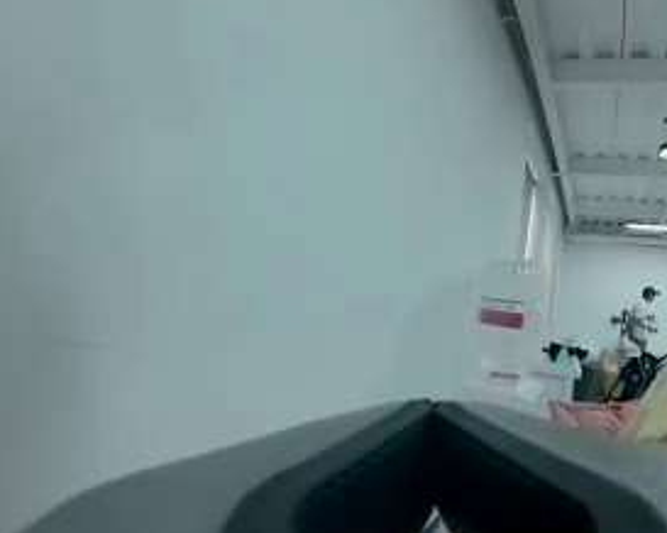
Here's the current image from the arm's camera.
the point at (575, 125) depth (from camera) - 264 cm.
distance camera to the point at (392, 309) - 101 cm.
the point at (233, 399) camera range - 62 cm.
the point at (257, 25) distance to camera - 55 cm.
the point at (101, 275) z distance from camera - 44 cm.
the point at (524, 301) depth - 117 cm.
